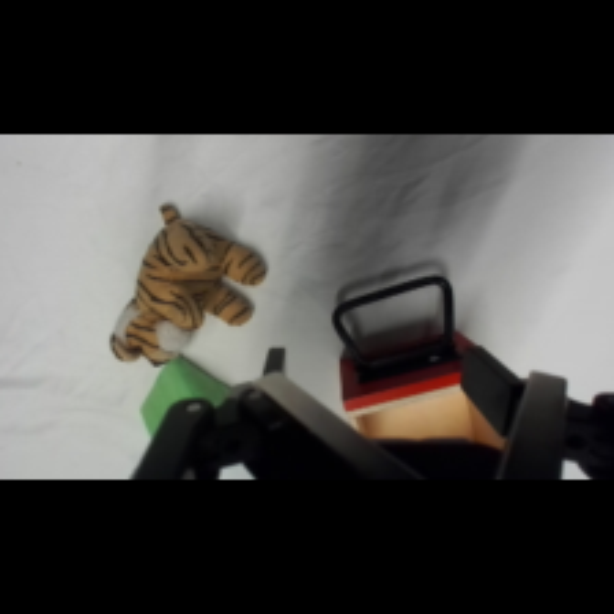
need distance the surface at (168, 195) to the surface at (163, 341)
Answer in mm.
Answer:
126 mm.
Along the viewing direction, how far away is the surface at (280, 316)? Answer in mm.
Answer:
319 mm.
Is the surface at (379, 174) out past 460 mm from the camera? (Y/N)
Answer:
N.
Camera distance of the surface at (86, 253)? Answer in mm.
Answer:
303 mm.
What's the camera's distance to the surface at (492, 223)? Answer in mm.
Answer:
289 mm.
